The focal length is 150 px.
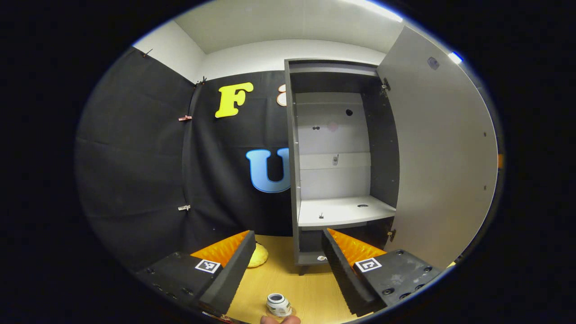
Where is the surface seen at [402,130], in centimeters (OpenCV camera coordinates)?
(37.2, -11.9, 34.2)

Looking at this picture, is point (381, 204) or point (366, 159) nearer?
point (381, 204)

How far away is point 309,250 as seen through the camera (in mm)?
485

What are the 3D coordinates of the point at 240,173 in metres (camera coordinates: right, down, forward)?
(-0.292, 0.077, 0.882)

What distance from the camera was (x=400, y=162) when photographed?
0.368m

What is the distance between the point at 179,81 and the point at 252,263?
141.9 centimetres

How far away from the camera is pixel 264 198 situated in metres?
0.873

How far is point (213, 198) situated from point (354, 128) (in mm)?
1005

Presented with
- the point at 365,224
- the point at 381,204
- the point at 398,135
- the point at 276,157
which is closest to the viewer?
the point at 398,135

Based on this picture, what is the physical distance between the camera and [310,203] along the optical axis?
0.607 meters

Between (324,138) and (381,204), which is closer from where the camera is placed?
(381,204)

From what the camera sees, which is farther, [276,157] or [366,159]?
[276,157]

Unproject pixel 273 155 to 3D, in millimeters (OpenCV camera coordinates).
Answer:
(-83, -55, 881)

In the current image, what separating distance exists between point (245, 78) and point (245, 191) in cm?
95.3

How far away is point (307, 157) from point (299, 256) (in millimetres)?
495

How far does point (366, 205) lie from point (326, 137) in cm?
40.6

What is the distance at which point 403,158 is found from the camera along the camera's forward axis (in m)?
0.351

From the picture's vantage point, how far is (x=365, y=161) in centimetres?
64.7

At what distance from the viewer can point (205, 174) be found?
0.885 meters

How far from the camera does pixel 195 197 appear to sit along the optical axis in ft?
2.827

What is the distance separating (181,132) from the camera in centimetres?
82.7

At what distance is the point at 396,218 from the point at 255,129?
2.992ft

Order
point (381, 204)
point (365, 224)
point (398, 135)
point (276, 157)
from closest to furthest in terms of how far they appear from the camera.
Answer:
point (398, 135), point (381, 204), point (365, 224), point (276, 157)
